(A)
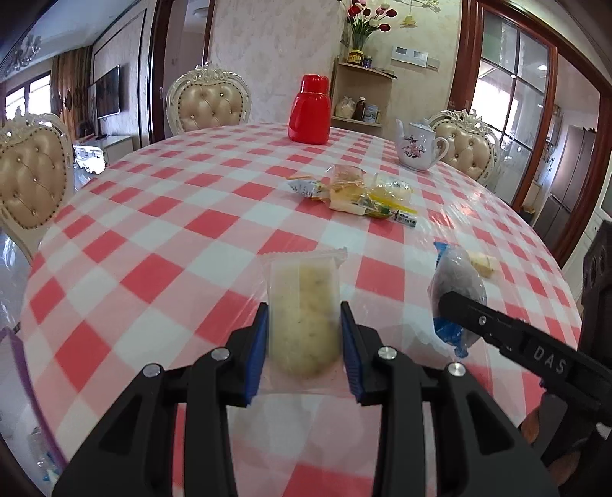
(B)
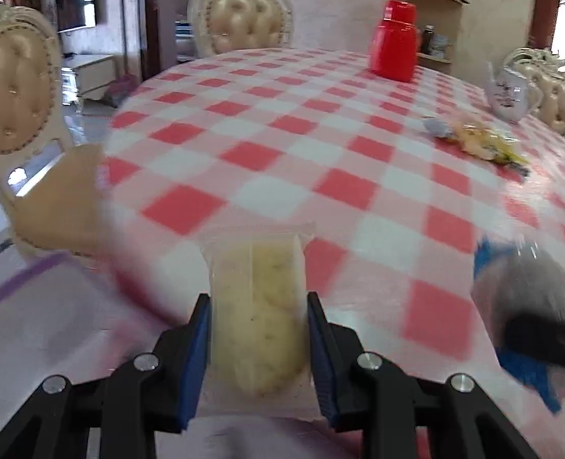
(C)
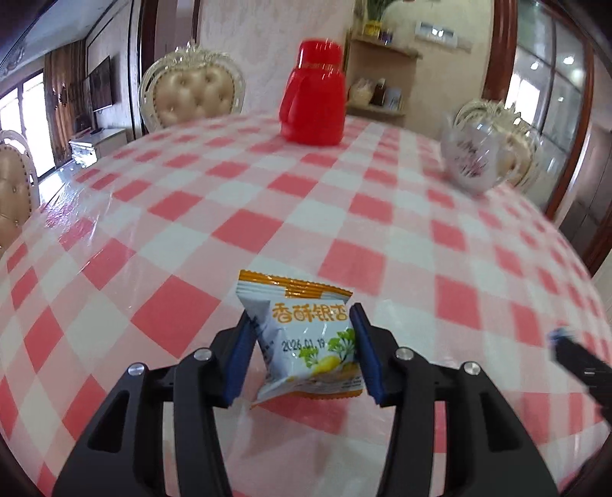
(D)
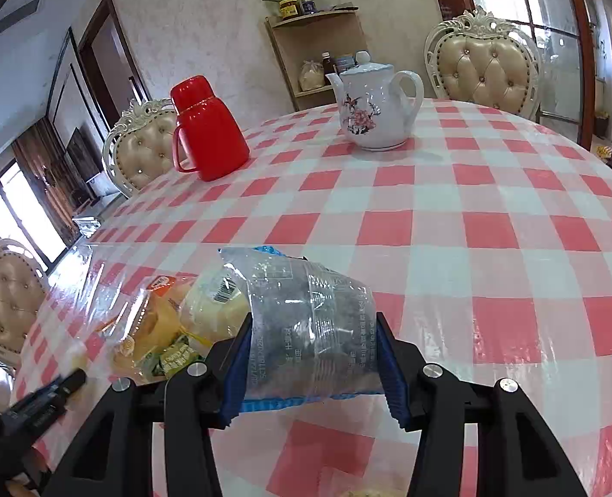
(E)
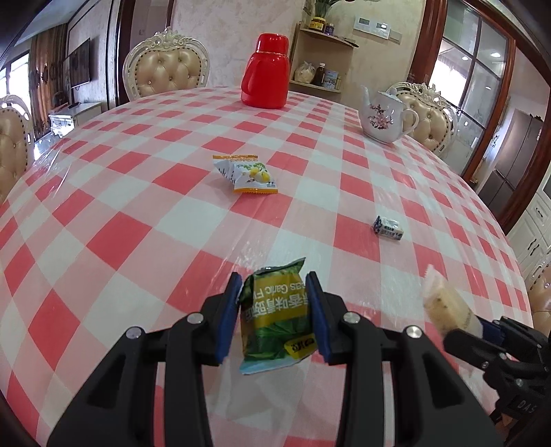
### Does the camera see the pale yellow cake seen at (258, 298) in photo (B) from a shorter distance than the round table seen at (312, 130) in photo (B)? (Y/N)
Y

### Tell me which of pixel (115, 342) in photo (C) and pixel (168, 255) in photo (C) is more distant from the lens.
pixel (168, 255) in photo (C)

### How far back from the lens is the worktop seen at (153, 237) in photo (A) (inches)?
10.0 inches

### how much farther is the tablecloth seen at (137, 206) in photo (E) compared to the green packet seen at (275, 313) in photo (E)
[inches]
4.0 inches

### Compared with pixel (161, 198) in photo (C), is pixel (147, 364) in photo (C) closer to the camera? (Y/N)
Y

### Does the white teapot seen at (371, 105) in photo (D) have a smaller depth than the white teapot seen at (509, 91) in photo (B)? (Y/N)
Y

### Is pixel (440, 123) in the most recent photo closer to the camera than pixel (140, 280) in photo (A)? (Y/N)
N

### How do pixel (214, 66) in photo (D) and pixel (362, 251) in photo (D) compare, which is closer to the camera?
pixel (362, 251) in photo (D)

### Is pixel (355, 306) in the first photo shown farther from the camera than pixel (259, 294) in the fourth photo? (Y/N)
Y

